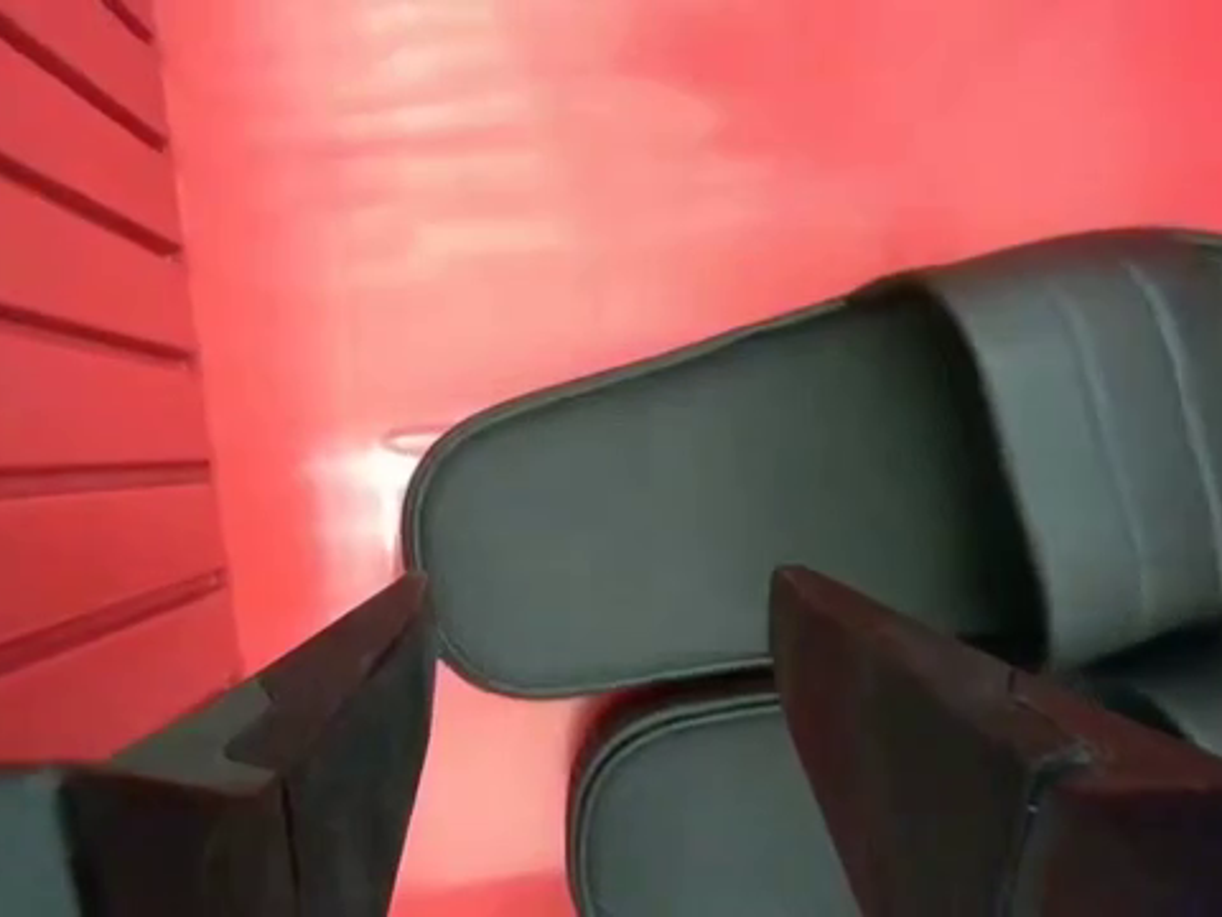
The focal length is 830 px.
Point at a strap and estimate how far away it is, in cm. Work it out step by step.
Position in the image: (1098, 319)
Edges: (1061, 240), (1191, 621)
Size in the image = √((1191 − 1061)² + (621 − 240)²) = 403 px
Real size ≈ 8.9 cm
Distance = focal length × real size ÷ size in the image = 830 × 8.9 ÷ 403 = 18.3 cm
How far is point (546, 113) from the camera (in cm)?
23.3
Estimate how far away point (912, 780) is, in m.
0.07
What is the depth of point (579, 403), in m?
0.21
